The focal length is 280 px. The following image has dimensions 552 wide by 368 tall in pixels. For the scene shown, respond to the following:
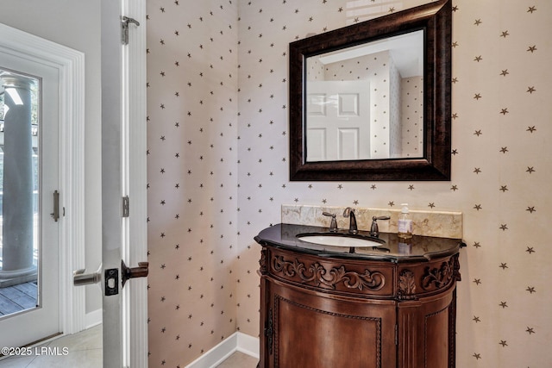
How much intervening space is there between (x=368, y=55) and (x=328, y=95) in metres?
0.30

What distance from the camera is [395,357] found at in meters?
1.02

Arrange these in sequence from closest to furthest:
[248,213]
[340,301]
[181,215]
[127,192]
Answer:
[340,301] < [127,192] < [181,215] < [248,213]

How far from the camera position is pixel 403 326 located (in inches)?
40.0

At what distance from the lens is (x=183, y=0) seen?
161 centimetres

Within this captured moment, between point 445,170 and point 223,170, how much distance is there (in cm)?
131

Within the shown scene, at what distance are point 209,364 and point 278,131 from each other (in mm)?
1575

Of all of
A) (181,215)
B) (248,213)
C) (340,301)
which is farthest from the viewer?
(248,213)

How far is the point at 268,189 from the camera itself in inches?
74.8

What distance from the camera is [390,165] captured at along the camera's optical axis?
1.48 m

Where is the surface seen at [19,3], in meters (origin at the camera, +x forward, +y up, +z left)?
(1.18, 0.76, 1.08)

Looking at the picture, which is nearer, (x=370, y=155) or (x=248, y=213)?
(x=370, y=155)

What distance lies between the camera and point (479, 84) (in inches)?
51.1

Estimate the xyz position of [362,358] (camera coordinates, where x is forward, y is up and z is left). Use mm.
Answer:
(1062, -667, -330)

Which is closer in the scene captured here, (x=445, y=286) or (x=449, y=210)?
(x=445, y=286)

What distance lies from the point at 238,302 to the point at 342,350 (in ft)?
3.61

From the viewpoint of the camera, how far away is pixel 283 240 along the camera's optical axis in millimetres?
1305

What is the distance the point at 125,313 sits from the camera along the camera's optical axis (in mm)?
1303

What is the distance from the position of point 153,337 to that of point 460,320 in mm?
1542

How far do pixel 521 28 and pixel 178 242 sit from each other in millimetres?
1957

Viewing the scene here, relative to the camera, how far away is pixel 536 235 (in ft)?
3.92

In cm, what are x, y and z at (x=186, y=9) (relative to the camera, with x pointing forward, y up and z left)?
(163, 103, 52)

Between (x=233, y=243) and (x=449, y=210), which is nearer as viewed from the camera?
(x=449, y=210)
